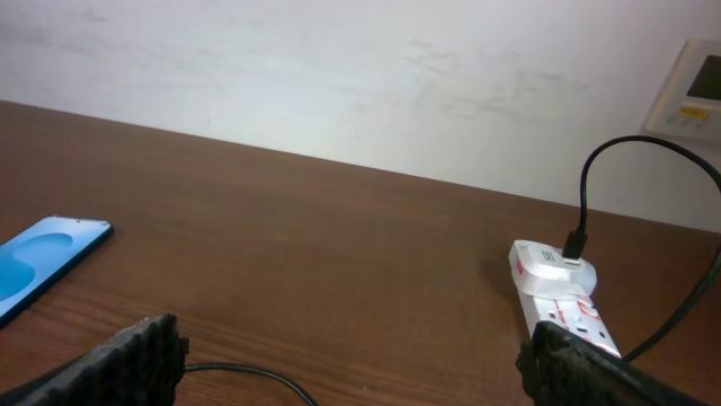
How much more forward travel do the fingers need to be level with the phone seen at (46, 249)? Roughly 219 mm.
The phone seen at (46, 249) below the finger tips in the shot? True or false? False.
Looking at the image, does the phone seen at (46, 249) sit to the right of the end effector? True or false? False.
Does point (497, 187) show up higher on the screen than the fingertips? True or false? True.
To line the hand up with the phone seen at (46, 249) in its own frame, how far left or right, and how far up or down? Left: 296 mm; down: 113 mm.
